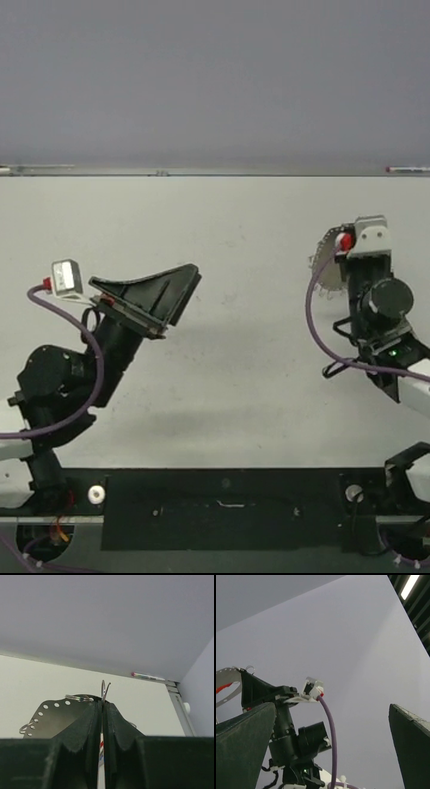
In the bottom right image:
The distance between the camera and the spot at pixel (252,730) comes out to 11.2 cm.
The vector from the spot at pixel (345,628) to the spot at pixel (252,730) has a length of 80.8 cm.
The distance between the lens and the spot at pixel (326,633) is 86.4 cm.
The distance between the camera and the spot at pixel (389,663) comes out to 81.7 cm.
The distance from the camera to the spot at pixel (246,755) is 10.6 cm.
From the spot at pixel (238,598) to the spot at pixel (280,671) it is 32.2 cm.
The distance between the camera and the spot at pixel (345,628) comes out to 86.2 cm.
